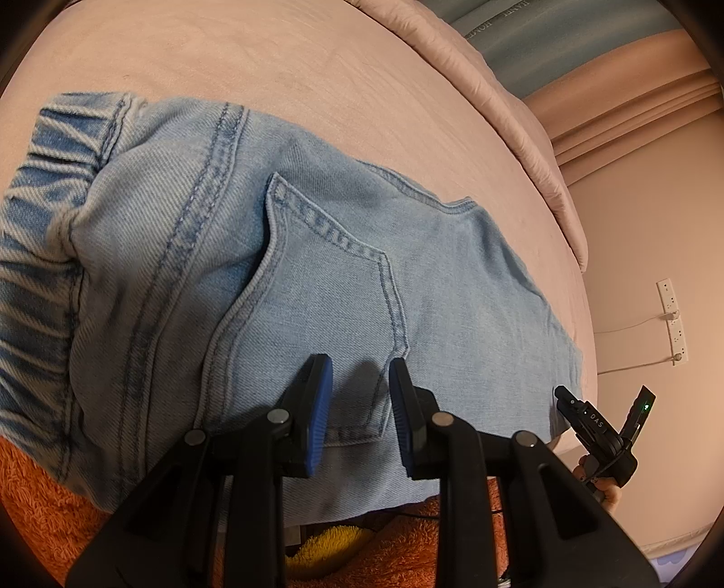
> Of the two, the spot at pixel <480, 163> and the spot at pixel <388, 318>, which is closest to the camera?
spot at pixel <388, 318>
> distance from camera to the spot at pixel <140, 245>, in mm? Number only.
56
> Q: distance between the spot at pixel <452, 391> and the spot at pixel <531, 288>, in mm? Number only.
191
> I'm wondering how far the spot at pixel <360, 496> is from the spot at pixel <140, 245>. Report lengths in mm. Number only.
130
> The spot at pixel <531, 288> — depth, in mm? Number only.
275
> Estimate the camera's range to the spot at pixel <360, 496>. Report lengths in mm. Number only.
104
> Please report the distance between the lens and the spot at pixel <452, 391>. Report lengths in mm. Number only.
161
